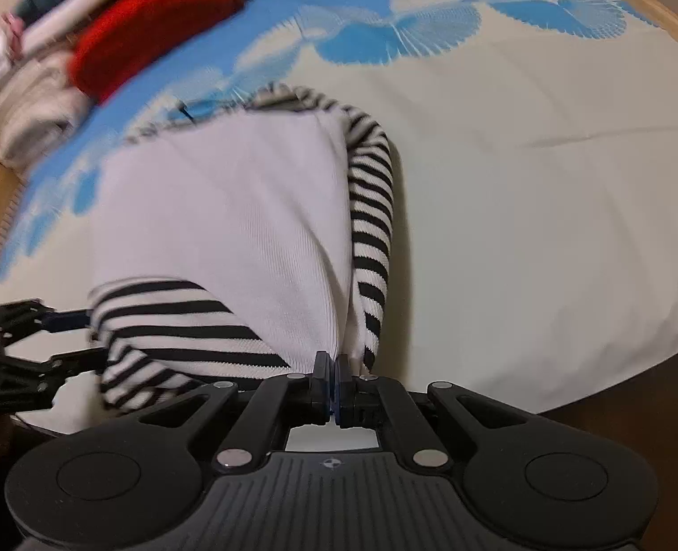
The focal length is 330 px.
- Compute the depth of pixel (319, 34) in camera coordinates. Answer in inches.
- It's 17.8 in away.
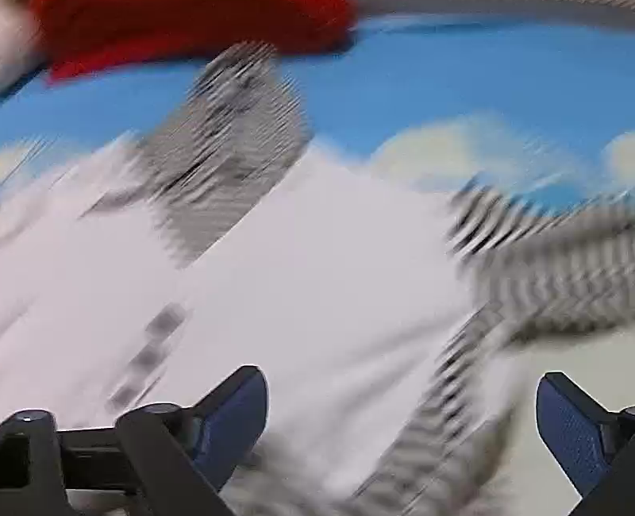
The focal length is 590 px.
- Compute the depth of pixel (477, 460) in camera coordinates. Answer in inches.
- It's 14.2 in away.
